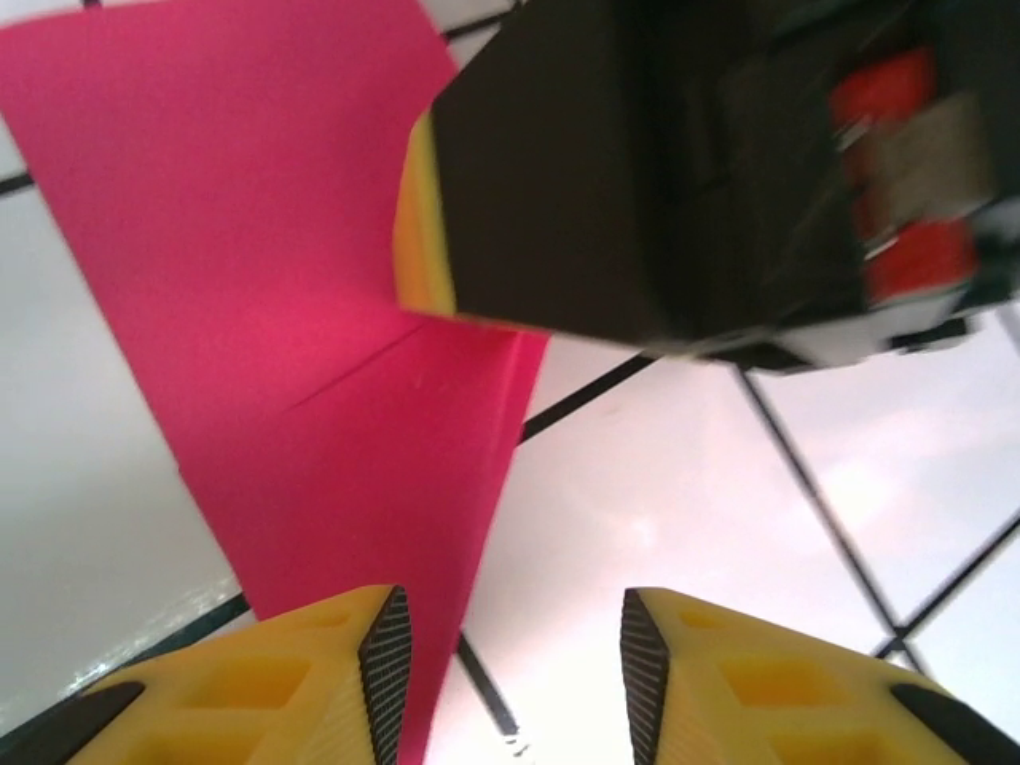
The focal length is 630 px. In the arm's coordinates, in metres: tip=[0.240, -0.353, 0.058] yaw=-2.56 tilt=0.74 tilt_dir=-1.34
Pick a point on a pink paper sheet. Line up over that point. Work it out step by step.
Pink paper sheet: at (211, 144)
Where the gripper would land: (448, 586)
Error right in the picture ≈ -0.059 m
Error up in the picture ≈ 0.100 m
Picture right, in the arm's axes = (cos(yaw), sin(yaw)) = (cos(-2.56), sin(-2.56)) = (-0.836, -0.549)
Picture up, in the arm's axes = (-sin(yaw), cos(yaw)) = (0.549, -0.836)
Move = error right · picture right + error up · picture up = -0.059 · (-0.836, -0.549) + 0.100 · (0.549, -0.836) = (0.104, -0.051) m
New position = tip + move = (0.240, -0.353) + (0.104, -0.051) = (0.344, -0.404) m
Length of the move = √(0.104² + (-0.051)²) = 0.116 m
Lined up before the move (within 0.02 m)? 0.116 ≥ 0.02, so no
